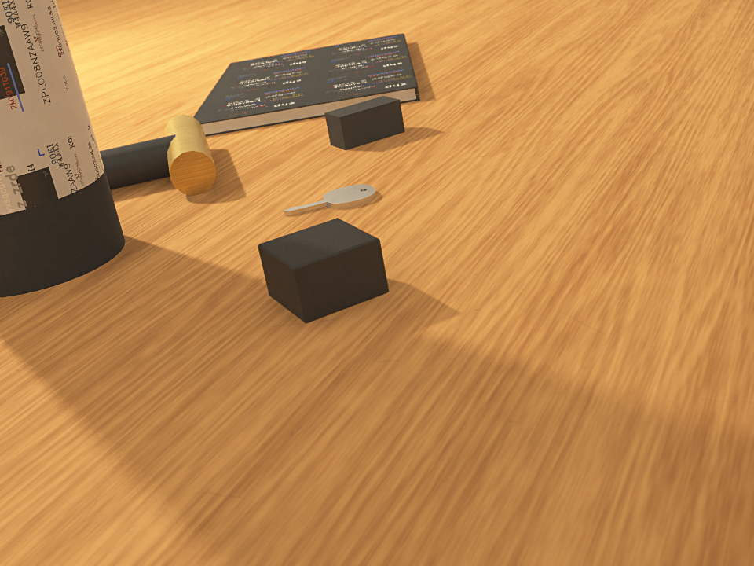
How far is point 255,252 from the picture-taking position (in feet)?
1.503

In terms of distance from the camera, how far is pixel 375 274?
1.256 ft

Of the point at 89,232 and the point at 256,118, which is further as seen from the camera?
the point at 256,118

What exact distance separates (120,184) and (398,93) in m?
0.213

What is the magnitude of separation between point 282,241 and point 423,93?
34.9 centimetres

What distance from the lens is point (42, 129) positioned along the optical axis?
44.3cm

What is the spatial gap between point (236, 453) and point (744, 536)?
14.8 centimetres

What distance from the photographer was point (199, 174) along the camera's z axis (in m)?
0.561

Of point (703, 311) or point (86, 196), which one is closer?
point (703, 311)

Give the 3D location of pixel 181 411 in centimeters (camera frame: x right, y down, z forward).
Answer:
(-6.7, 4.4, 32.7)

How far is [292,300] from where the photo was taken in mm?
379

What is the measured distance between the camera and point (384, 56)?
81.7cm

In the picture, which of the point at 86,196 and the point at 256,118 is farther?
the point at 256,118

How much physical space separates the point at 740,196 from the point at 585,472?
21.2cm

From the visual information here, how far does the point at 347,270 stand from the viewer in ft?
1.234

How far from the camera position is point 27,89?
43.4 centimetres

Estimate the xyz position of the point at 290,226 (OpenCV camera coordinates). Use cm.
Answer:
(-4.4, -2.9, 48.5)
